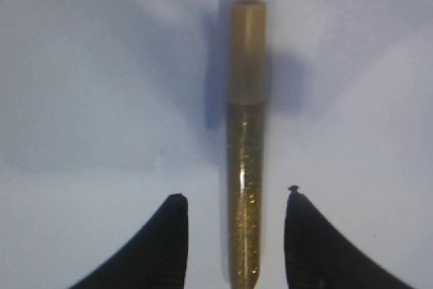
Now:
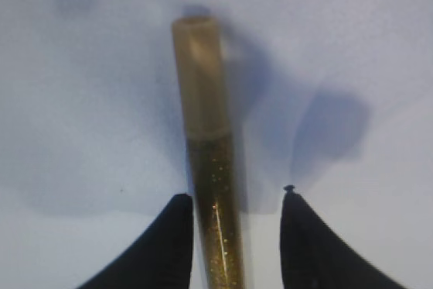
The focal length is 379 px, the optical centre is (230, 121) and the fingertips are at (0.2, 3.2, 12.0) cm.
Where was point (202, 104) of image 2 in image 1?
[245, 75]
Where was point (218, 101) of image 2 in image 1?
[258, 73]
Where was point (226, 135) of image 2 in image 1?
[261, 102]
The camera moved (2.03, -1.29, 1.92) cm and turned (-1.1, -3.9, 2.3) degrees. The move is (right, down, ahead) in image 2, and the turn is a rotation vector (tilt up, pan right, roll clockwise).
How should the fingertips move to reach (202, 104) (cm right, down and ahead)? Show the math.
Same point in image 1: (245, 75)
Lens distortion: small
Without the rotation = (245, 75) rotated by (1.1, 3.9, -2.3) degrees = (269, 66)
Parallax in x = 269 - 202 = 67 px
Pixels from centre = 269 - 230 = 39 px
Depth = (focal length * move right - pixels from centre * move ahead) / parallax = (379 * 2.03 - 39 * 1.92) / 67 = (769.37 - 74.88) / 67 = 694.49 / 67 = 10.4 cm
Right of the camera = (x - centre x) * depth / focal length = (202 - 230) * 10.4 / 379 = -0.8 cm
Down from the camera = (y - centre y) * depth / focal length = (104 - 121) * 10.4 / 379 = -0.5 cm
Offset = (right, down, depth) - fingertips = (-0.8, -0.5, 10.4) - (0.2, 3.2, 12.0) = (-1.0, -3.7, -1.6) cm
Between the fingers? no
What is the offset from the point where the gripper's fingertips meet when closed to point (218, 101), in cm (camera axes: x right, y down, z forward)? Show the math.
Same point in image 1: (258, 73)
Lens distortion: small
Without the rotation = (258, 73) rotated by (1.1, 3.9, -2.3) degrees = (282, 64)
Parallax in x = 282 - 218 = 64 px
Pixels from centre = 282 - 230 = 52 px
Depth = (focal length * move right - pixels from centre * move ahead) / parallax = (379 * 2.03 - 52 * 1.92) / 64 = (769.37 - 99.84) / 64 = 669.53 / 64 = 10.5 cm
Right of the camera = (x - centre x) * depth / focal length = (218 - 230) * 10.5 / 379 = -0.3 cm
Down from the camera = (y - centre y) * depth / focal length = (101 - 121) * 10.5 / 379 = -0.6 cm
Offset = (right, down, depth) - fingertips = (-0.3, -0.6, 10.5) - (0.2, 3.2, 12.0) = (-0.5, -3.8, -1.5) cm
Between the fingers? no
